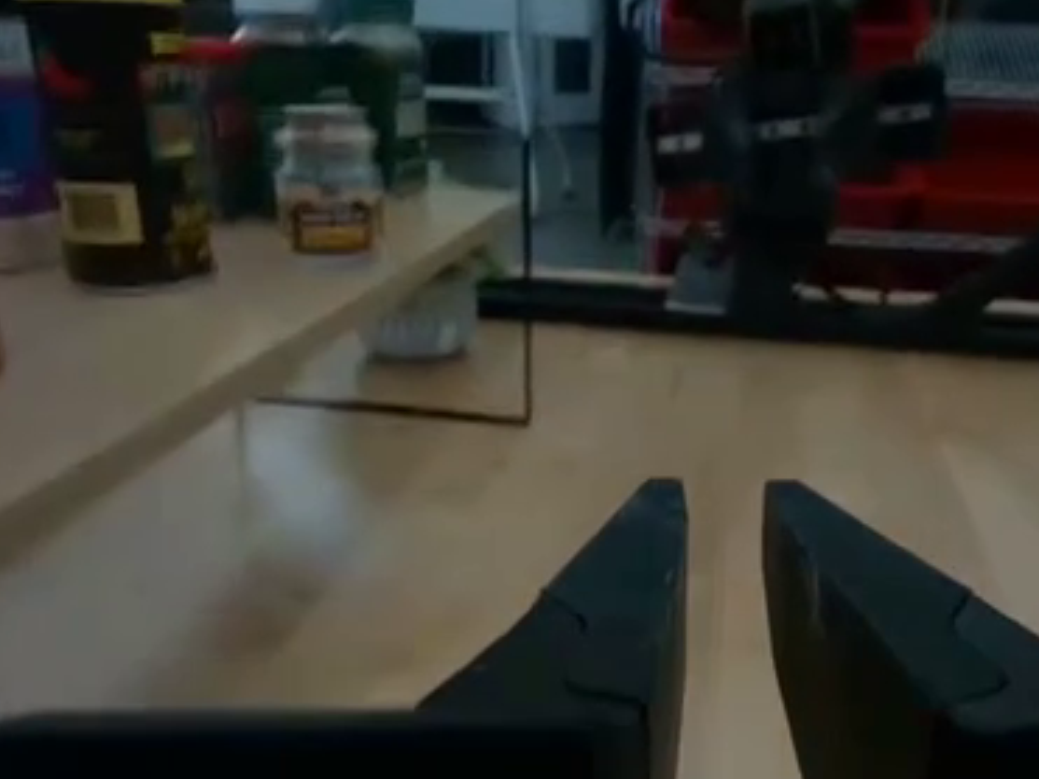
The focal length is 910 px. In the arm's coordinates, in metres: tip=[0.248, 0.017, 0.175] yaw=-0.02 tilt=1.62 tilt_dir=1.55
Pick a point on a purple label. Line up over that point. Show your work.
Purple label: at (12, 177)
Going straight down, the gripper lands: below the picture
Gap right in the picture ≈ -0.241 m
Gap up in the picture ≈ 0.229 m
Picture right, in the arm's axes = (cos(yaw), sin(yaw)) = (cos(-0.02), sin(-0.02)) = (1.000, -0.020)
Picture up, in the arm's axes = (-sin(yaw), cos(yaw)) = (0.020, 1.000)
Move = gap right · picture right + gap up · picture up = -0.241 · (1.000, -0.020) + 0.229 · (0.020, 1.000) = (-0.236, 0.234) m
Goal = tip + move = (0.248, 0.017) + (-0.236, 0.234) = (0.012, 0.251) m
Length of the move = √((-0.236)² + 0.234²) = 0.332 m
Lined up to begin with (within 0.02 m)? 0.332 ≥ 0.02, so no
